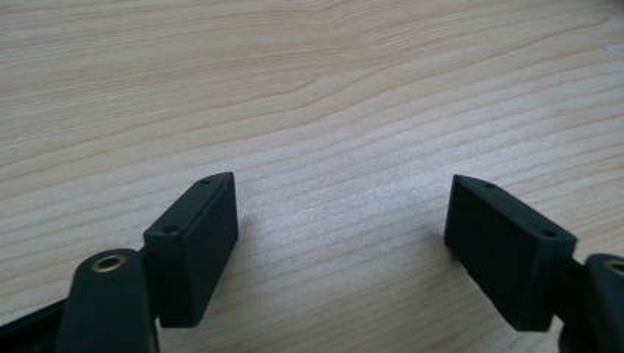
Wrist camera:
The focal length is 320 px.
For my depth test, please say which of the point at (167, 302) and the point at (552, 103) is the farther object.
the point at (552, 103)
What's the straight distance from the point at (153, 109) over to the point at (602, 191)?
approximately 0.183 m
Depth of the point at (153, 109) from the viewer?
approximately 0.136 m
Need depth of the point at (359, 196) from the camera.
approximately 0.119 m
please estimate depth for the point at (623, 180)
approximately 0.124 m
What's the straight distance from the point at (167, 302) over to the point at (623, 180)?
approximately 0.164 m
